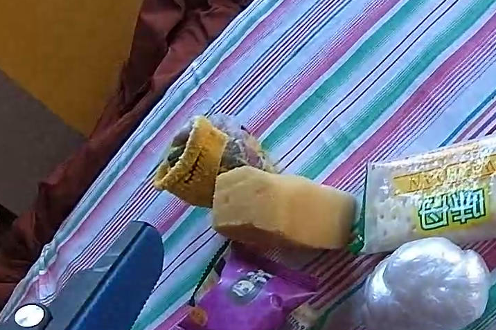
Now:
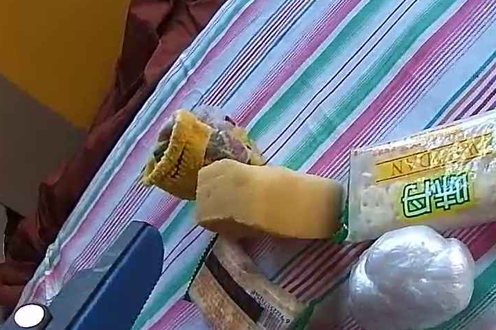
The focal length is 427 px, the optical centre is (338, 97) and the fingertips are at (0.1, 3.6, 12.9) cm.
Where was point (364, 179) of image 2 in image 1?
[380, 192]
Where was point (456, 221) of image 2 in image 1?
[472, 234]
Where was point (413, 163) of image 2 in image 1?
[431, 178]
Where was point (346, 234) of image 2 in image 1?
[362, 245]
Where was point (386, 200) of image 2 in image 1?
[403, 214]
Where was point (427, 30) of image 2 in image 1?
[444, 52]
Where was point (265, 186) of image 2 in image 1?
[285, 194]
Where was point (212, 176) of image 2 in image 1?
[231, 183]
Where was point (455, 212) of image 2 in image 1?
[471, 226]
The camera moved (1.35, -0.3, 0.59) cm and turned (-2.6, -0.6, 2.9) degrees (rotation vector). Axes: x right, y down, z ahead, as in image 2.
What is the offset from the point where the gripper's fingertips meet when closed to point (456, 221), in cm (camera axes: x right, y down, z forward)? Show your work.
Same point in image 1: (472, 234)
Lens distortion: too large to triangulate
Depth ≈ 17.0 cm
Right of the camera ≈ 5.0 cm
Down from the camera ≈ 5.3 cm
Offset = (right, down, depth) - fingertips = (5.0, 5.3, 17.0) - (0.1, 3.6, 12.9) = (4.9, 1.7, 4.1) cm
Would closing now pinch that exact spot? no
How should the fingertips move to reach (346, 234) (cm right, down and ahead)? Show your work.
Same point in image 1: (362, 245)
Lens distortion: small
Corrected for the turn = (362, 245) rotated by (2.6, 0.6, -2.9) degrees = (373, 222)
Parallax in x = 373 - 346 = 27 px
Pixels from centre = 373 - 338 = 35 px
Depth = (focal length * move right - pixels from centre * move ahead) / parallax = (427 * 1.35 - 35 * 0.59) / 27 = (576.45 - 20.65) / 27 = 555.8 / 27 = 20.6 cm
Right of the camera ≈ 0.4 cm
Down from the camera ≈ 6.8 cm
Offset = (right, down, depth) - fingertips = (0.4, 6.8, 20.6) - (0.1, 3.6, 12.9) = (0.3, 3.2, 7.7) cm
Would closing now pinch that exact spot? no
